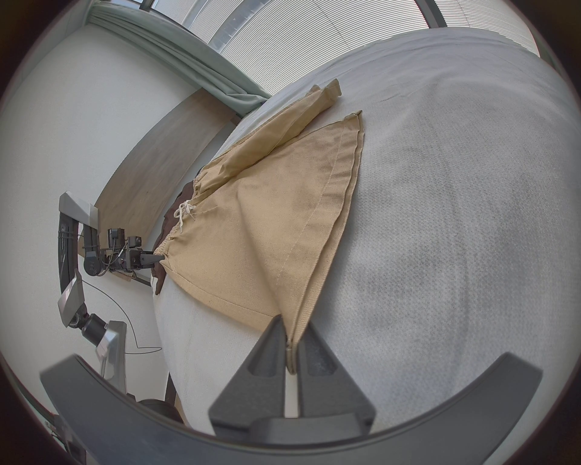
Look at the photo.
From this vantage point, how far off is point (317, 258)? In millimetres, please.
Its depth is about 95 mm.
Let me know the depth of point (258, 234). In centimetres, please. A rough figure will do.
It's about 14 cm away.
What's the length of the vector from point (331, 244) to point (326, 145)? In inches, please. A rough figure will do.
Around 5 in, point to point.
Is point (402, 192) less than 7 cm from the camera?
no
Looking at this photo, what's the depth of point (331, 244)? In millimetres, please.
Looks like 96 mm.
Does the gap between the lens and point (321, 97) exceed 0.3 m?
no
